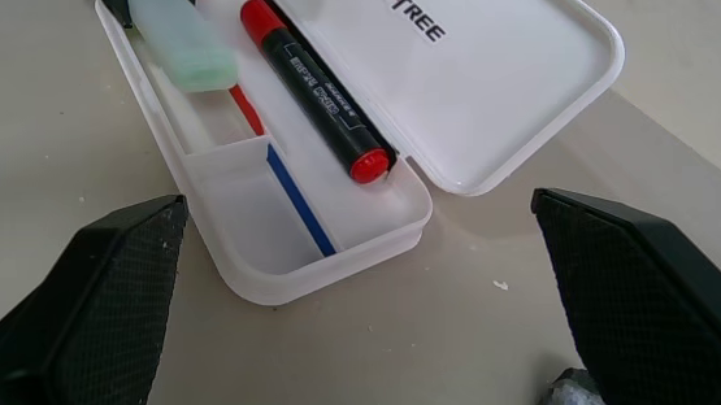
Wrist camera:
The red marker at column 321, row 100 sits 0.238 m from the camera.
The real-world width of the red marker at column 321, row 100 is close to 0.018 m.
